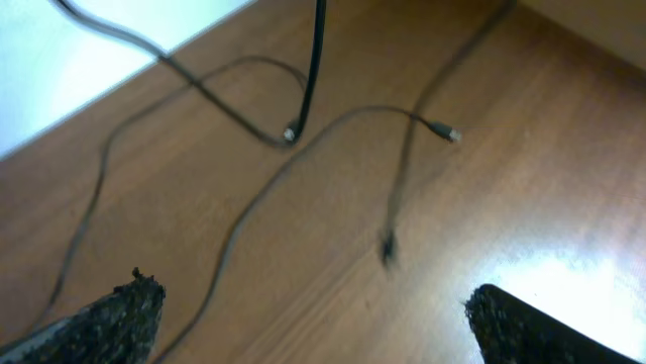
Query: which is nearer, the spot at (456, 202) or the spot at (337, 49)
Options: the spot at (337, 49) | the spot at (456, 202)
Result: the spot at (456, 202)
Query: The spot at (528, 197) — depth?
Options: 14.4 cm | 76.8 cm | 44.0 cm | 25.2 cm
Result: 44.0 cm
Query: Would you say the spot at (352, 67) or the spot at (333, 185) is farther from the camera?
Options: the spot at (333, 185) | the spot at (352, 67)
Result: the spot at (352, 67)
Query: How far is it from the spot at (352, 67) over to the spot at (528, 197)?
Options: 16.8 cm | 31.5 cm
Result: 31.5 cm
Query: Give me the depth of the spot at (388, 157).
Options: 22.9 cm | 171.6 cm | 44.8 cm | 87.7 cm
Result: 44.8 cm
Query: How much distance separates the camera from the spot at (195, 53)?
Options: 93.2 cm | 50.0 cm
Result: 50.0 cm
